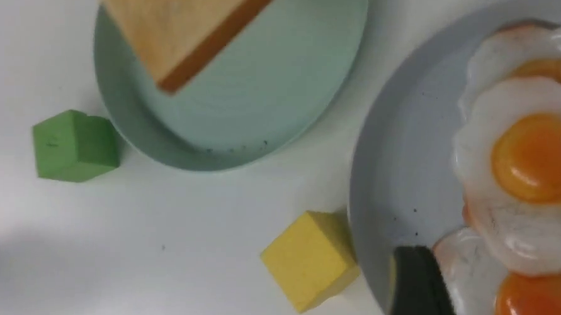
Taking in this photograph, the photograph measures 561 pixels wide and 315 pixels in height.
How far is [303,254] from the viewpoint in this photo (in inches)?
10.88

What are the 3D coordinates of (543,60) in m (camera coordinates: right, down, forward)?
(0.122, -0.045, 0.262)

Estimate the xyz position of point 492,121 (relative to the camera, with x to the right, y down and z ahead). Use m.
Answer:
(0.097, -0.016, 0.260)

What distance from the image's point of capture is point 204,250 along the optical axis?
34.2 centimetres

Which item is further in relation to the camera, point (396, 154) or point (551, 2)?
point (396, 154)

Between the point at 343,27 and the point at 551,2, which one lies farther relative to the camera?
the point at 343,27

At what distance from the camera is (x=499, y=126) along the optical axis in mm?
257

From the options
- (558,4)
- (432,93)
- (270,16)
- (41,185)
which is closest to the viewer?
(558,4)

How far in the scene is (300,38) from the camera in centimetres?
33.1

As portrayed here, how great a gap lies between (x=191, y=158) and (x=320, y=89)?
0.088 metres

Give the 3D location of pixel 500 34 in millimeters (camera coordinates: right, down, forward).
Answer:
(106, -59, 272)

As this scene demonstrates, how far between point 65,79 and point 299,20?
0.184 m

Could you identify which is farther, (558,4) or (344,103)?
(344,103)

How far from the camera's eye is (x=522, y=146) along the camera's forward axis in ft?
0.814

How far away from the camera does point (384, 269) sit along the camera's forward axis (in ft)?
0.934

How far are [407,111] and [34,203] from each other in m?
0.272

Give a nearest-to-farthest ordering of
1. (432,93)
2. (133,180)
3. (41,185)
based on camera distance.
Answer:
(432,93)
(133,180)
(41,185)

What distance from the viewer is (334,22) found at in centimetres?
32.2

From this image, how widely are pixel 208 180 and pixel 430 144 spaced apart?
0.136 metres

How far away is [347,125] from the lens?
0.313 metres

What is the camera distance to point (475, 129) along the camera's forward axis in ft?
0.869

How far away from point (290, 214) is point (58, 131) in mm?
155

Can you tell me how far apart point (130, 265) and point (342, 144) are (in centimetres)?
15.8
